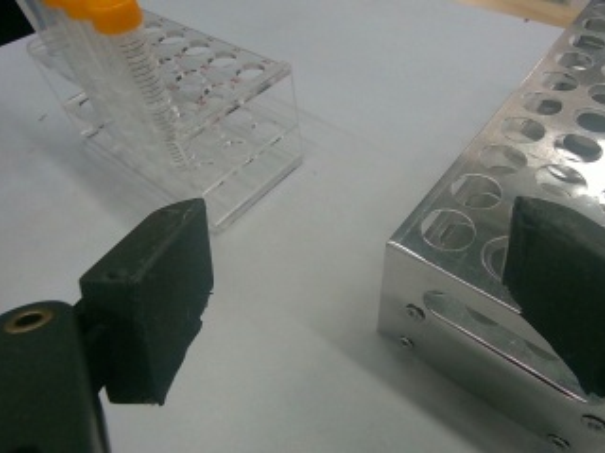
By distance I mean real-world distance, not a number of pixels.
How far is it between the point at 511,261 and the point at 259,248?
0.165 meters

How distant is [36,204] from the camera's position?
28.1 cm

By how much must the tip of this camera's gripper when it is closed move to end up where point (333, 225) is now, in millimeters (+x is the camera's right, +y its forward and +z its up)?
(3, 136, 7)

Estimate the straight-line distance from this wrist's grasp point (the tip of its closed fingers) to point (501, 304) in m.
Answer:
0.052

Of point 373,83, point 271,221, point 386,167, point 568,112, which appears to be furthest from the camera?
point 373,83

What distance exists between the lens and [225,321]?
21.4cm

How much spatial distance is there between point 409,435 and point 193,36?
0.255 m

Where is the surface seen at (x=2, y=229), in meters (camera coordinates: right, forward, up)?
(-0.188, 0.270, -0.002)

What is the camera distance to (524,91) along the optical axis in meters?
0.195

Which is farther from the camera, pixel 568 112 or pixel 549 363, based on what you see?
pixel 568 112

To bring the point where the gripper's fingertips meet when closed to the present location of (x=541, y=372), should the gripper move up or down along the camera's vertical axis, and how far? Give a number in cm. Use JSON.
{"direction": "down", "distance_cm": 4.5}

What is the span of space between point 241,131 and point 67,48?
0.104 m

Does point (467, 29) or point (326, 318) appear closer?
point (326, 318)

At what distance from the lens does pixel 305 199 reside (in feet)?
0.861

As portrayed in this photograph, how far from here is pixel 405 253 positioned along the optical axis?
0.142m

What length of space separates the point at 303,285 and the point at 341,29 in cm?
29.0

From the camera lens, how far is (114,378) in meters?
0.074

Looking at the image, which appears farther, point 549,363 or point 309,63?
point 309,63

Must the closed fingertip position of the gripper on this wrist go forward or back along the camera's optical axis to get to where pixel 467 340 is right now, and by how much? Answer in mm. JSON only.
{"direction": "forward", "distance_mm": 42}

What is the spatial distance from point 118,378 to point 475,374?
0.470 ft

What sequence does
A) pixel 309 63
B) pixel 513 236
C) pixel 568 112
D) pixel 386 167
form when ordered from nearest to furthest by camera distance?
pixel 513 236, pixel 568 112, pixel 386 167, pixel 309 63

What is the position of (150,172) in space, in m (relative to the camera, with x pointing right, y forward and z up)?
(-0.099, 0.276, 0.035)

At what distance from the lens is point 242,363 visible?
0.653 ft

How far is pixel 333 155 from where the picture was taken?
0.937ft

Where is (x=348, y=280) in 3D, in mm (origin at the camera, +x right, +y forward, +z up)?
(25, 222, -29)

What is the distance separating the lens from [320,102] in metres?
0.326

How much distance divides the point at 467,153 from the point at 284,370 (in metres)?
0.129
